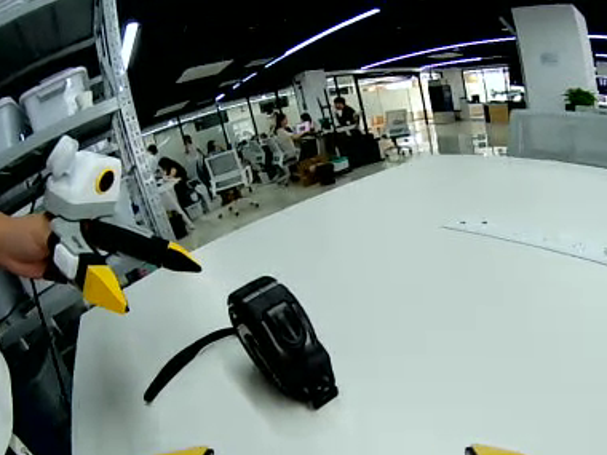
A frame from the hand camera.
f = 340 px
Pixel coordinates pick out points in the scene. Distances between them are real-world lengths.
Judging from the image, how far is the spot at (x=213, y=292) from the spot at (x=333, y=94)?
5.98 meters
Tell me the distance from the viewpoint to the spot at (x=301, y=50).
5.52 meters
Say which is more distant from the camera: the spot at (x=195, y=80) or the spot at (x=575, y=417).
The spot at (x=195, y=80)
Less than 0.1 meters between the lens and the spot at (x=507, y=249)? Reply YES or NO.
NO
From the viewpoint of this shot, is the spot at (x=499, y=133) under 8 meters away? Reply YES or NO.
YES
Which object has the greater depth, the spot at (x=333, y=94) or the spot at (x=213, y=292)?
The spot at (x=333, y=94)
Please estimate how far the spot at (x=499, y=133) lies from the spot at (x=575, y=417).
5.73 meters
